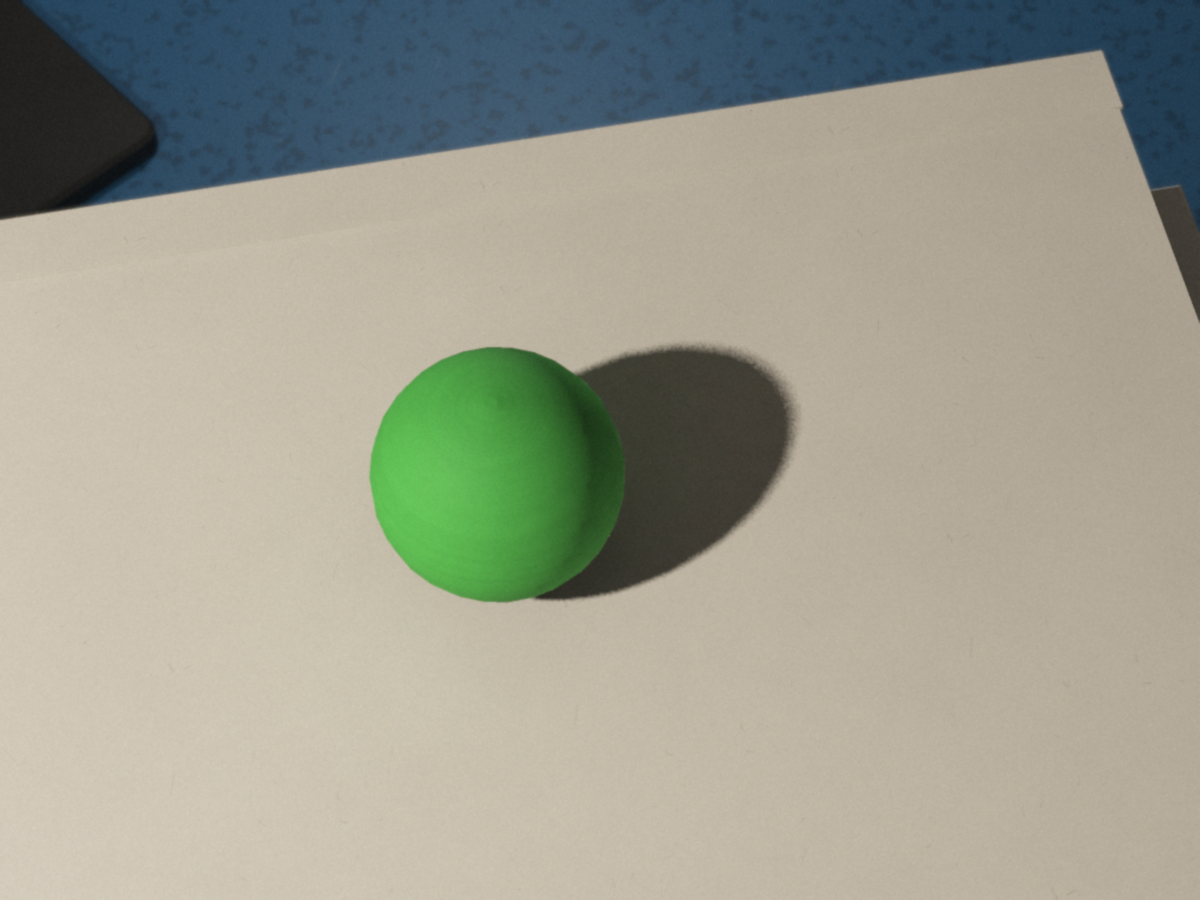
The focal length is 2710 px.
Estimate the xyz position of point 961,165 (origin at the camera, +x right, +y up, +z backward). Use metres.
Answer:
(0.064, 0.050, -0.480)

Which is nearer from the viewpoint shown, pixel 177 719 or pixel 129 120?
pixel 177 719

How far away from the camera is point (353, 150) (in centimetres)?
106.6

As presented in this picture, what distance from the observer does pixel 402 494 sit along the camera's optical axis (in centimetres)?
40.9

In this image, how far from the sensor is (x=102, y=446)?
0.45m

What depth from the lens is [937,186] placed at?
477 mm

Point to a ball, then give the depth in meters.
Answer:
[497,474], 0.403 meters

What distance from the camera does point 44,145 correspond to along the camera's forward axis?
3.465 ft

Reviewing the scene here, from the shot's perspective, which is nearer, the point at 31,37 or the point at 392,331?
the point at 392,331

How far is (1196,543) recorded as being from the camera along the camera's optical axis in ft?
1.43

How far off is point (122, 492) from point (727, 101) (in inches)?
25.92

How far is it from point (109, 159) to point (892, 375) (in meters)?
0.65

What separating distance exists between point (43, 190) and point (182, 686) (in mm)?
650

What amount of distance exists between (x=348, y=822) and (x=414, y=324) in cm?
9.4

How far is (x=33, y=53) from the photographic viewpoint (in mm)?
1082

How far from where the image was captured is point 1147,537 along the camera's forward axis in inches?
17.21

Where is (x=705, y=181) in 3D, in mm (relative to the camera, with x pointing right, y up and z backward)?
(19, 48, -479)

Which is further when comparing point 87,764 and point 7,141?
point 7,141
